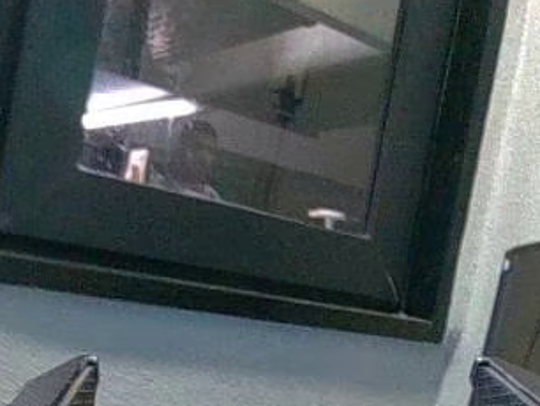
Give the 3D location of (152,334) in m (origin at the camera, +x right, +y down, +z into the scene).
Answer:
(-0.104, 0.116, 0.614)

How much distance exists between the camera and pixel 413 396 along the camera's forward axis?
799 millimetres

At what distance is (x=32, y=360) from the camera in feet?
1.778

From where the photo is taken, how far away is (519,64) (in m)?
0.867

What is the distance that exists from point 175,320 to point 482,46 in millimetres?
468

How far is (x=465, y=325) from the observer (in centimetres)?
82.9

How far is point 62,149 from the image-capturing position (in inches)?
22.07

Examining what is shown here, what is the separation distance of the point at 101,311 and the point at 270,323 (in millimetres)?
182

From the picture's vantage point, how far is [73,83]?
1.865ft

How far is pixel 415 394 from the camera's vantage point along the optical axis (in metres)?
0.801

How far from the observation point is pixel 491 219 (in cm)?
83.9

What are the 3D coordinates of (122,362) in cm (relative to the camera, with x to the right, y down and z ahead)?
(-12.8, 13.8, 59.7)

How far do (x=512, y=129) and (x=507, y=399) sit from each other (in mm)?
794

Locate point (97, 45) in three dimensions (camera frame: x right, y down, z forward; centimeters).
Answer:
(-14.3, -13.0, 59.1)

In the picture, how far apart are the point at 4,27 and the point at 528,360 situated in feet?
1.762

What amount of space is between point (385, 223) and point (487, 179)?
13.4 cm

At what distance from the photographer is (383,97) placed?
0.821 meters
